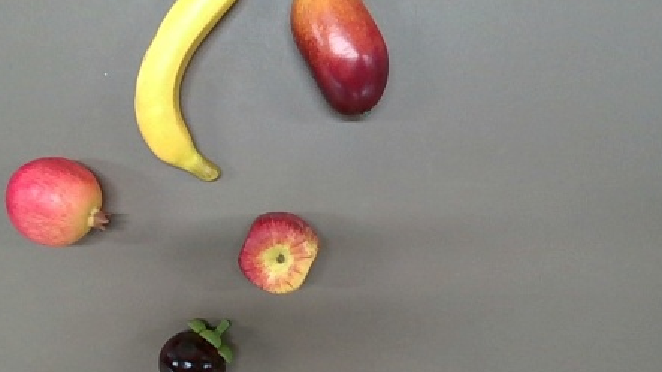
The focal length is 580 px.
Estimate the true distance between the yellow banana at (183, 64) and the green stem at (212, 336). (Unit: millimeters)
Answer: Roughly 244 mm.
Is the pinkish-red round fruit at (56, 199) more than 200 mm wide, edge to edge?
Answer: no
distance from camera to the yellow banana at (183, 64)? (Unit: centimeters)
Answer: It's about 48.8 cm away.
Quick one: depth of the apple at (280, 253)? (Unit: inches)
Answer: It's about 19.0 in away.
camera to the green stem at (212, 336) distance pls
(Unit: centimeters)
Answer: 53.4 cm.
